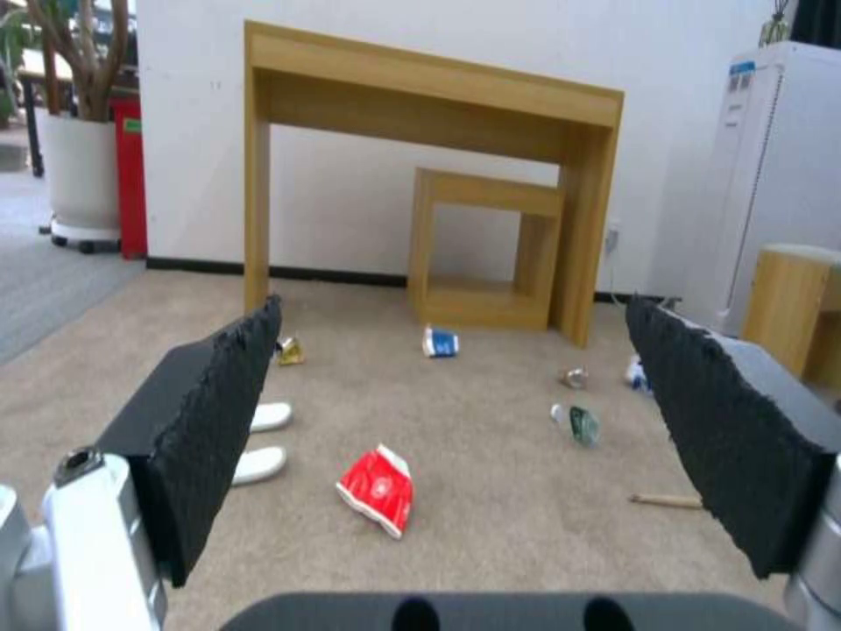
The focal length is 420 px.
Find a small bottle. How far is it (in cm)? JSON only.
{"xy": [580, 423], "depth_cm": 108.9}
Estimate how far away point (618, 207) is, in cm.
233.2
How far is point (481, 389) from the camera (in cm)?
130.9
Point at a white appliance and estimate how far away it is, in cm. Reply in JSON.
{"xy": [772, 176], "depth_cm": 180.5}
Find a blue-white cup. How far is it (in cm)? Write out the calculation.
Position in the image: (441, 342)
Endpoints: (423, 342), (458, 342)
Apparent span = 458 − 423 = 35 px
Actual span ≈ 12.5 cm
Distance = focal length × actual span ÷ apparent span = 420 × 12.5 ÷ 35 = 150.0 cm
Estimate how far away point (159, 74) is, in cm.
181.2
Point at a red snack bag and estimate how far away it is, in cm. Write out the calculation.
Position in the image: (378, 485)
Endpoints: (352, 465), (412, 509)
Apparent span = √((412 − 352)² + (509 − 465)²) = 74 px
Actual span ≈ 13.9 cm
Distance = focal length × actual span ÷ apparent span = 420 × 13.9 ÷ 74 = 78.9 cm
